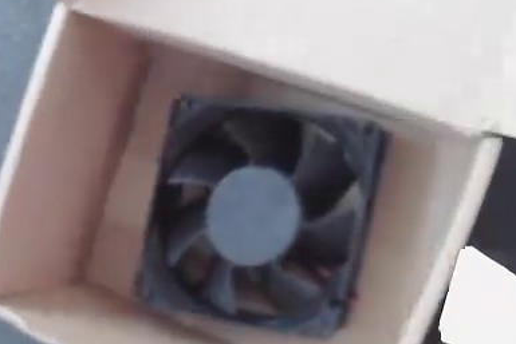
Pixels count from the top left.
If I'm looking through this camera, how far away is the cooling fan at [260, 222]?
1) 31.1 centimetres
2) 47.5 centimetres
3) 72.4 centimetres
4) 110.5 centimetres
1

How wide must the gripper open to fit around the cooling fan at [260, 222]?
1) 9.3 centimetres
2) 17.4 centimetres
1

